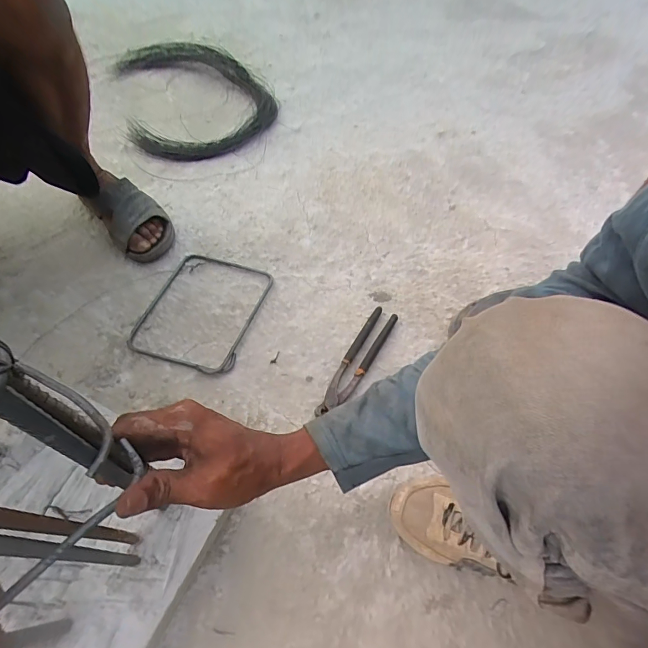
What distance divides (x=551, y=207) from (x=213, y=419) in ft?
2.924

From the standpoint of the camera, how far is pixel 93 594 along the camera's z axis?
1.339 feet

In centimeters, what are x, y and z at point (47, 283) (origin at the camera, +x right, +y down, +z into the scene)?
(-48.0, -7.0, 69.3)

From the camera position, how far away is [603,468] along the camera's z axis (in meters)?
0.143

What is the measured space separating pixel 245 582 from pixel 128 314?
0.440 meters

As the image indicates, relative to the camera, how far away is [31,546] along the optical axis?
253 millimetres

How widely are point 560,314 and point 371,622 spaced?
1.488 ft

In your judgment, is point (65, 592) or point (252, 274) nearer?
point (65, 592)

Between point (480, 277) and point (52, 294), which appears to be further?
point (480, 277)

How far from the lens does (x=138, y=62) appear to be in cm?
111.5

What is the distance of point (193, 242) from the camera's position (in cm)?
76.2

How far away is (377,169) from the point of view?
91.6cm

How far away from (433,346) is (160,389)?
441mm

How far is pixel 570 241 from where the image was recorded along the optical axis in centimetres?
82.7

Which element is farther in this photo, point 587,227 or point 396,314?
point 587,227

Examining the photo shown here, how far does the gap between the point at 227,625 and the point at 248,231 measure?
62.8cm

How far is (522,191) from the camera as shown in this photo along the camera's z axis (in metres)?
0.921

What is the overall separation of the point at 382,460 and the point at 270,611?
0.877 feet

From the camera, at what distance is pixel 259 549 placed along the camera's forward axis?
492 mm

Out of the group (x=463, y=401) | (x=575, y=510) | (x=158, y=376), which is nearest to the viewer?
(x=575, y=510)

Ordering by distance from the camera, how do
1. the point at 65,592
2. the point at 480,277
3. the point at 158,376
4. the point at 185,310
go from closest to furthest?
the point at 65,592 → the point at 158,376 → the point at 185,310 → the point at 480,277

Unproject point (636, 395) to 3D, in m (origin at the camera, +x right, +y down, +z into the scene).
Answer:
(0.115, 0.026, 0.147)

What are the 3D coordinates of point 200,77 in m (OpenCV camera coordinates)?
(-0.340, -0.677, 1.094)
